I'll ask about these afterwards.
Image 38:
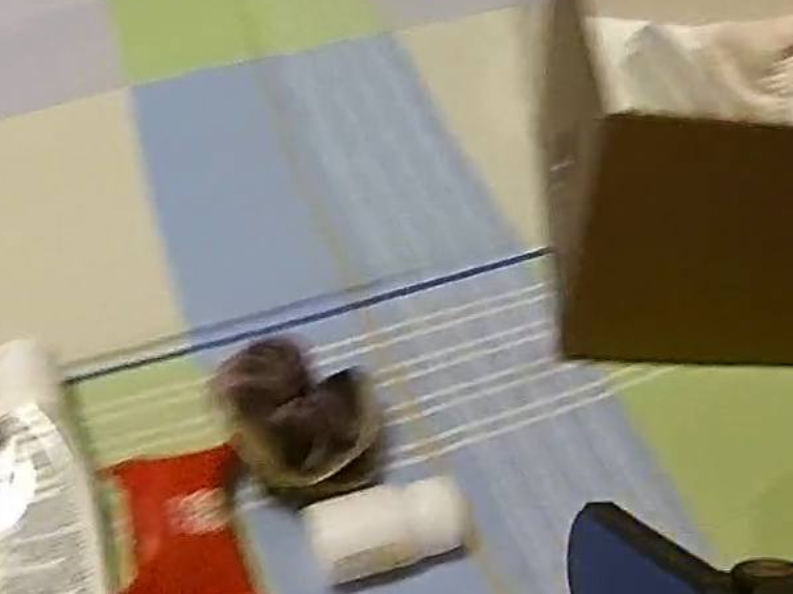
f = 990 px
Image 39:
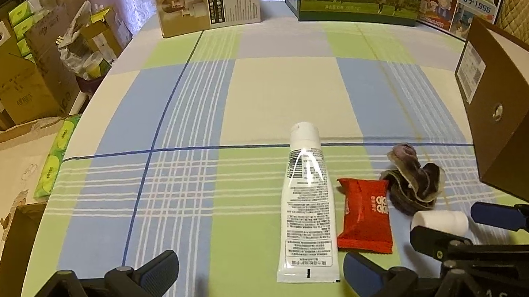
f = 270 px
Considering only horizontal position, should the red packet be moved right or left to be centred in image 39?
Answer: left
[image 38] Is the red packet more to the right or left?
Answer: left
